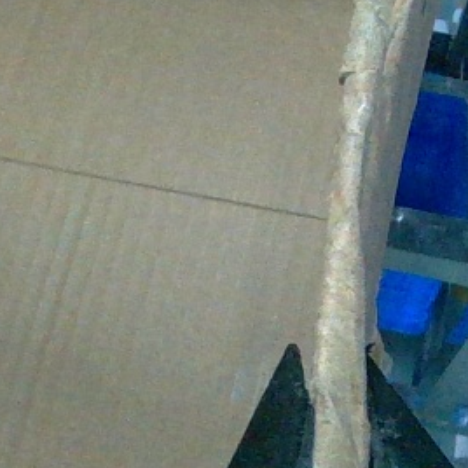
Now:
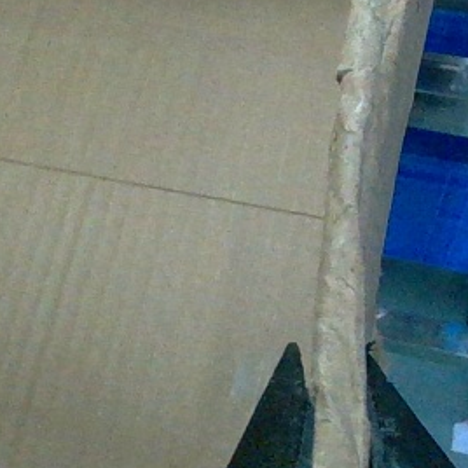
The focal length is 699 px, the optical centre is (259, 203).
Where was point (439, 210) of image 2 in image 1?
[383, 282]
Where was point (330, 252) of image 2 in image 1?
moved
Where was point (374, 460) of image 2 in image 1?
on the gripper
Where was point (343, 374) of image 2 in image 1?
on the gripper
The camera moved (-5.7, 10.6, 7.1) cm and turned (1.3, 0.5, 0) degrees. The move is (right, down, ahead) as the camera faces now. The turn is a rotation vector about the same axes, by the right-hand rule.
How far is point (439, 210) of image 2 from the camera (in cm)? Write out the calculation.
In image 1: (383, 282)
Lens distortion: small
Without the rotation = (383, 282) rotated by (-1.3, -0.5, 0) degrees = (377, 298)
Parallax in y = 298 - 210 = 88 px
Pixels from centre = 298 - 203 = 95 px
Depth = (focal length · move down - pixels from centre · move ahead) / parallax = (699 · 10.6 - 95 · 7.1) / 88 = (7409.4 - 674.5) / 88 = 6734.9 / 88 = 76.5 cm
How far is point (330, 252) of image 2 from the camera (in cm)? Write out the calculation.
In image 1: it moved, so can't triangulate
Depth ≈ 7.8 cm
